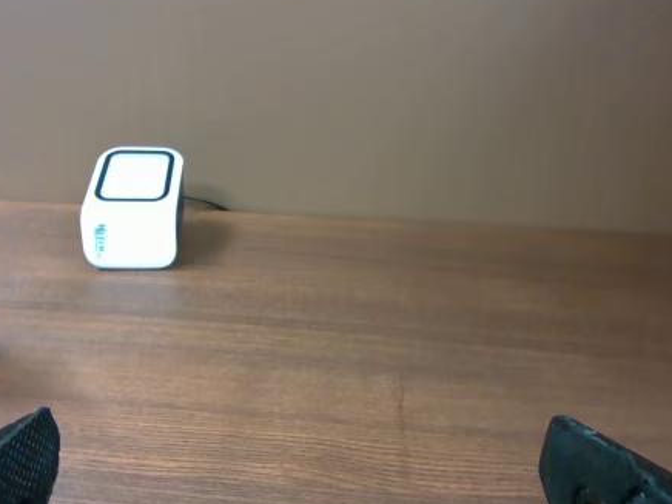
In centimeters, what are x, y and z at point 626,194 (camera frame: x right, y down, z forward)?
(35.7, -7.0, 63.9)

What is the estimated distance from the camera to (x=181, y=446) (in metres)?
0.300

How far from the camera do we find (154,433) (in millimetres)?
307

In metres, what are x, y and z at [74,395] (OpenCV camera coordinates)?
(-0.179, 0.098, 0.328)

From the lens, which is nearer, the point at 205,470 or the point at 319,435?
the point at 205,470

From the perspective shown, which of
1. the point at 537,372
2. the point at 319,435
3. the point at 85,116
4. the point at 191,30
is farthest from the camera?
the point at 85,116

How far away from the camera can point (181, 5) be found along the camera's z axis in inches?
20.40

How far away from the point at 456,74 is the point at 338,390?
38.3 cm

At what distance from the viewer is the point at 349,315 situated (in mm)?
442

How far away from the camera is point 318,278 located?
0.496m

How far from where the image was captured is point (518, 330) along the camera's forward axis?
44.3 cm

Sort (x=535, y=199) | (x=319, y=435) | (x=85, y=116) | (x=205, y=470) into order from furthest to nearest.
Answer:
(x=535, y=199) > (x=85, y=116) > (x=319, y=435) > (x=205, y=470)

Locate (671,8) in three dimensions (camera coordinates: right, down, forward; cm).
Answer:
(34.6, -25.2, 54.0)

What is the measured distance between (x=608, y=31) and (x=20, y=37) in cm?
63.5

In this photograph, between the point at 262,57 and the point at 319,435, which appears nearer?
the point at 319,435

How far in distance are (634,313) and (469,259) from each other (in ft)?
0.524

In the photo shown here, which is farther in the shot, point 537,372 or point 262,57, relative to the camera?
point 262,57

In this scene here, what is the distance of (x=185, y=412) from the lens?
12.79 inches

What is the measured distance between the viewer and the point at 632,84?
576mm

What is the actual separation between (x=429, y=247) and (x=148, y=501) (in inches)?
15.74

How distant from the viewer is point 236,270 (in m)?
0.495

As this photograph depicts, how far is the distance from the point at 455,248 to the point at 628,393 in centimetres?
23.6

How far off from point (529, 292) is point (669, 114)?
0.287m
